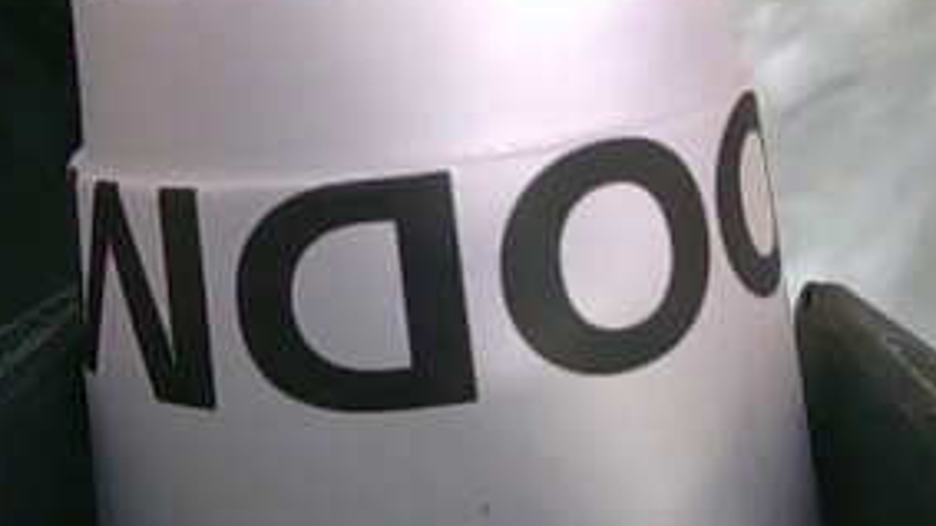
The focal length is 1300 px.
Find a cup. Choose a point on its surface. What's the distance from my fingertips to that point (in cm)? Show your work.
Where the fingertips would meet: at (486, 301), depth ≈ 14.9 cm
Cup: at (458, 484), depth ≈ 9.5 cm
Forward = object depth - fingertip depth = 9.5 - 14.9 = -5.4 cm
Right of the fingertips ≈ 0.0 cm
Down from the fingertips ≈ 0.7 cm
Total distance = sqrt(forward^2 + right^2 + down^2) = sqrt((-5.4)^2 + 0.0^2 + 0.7^2) = 5.4 cm
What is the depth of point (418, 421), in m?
0.094
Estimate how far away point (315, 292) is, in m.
0.094
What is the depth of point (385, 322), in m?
0.094
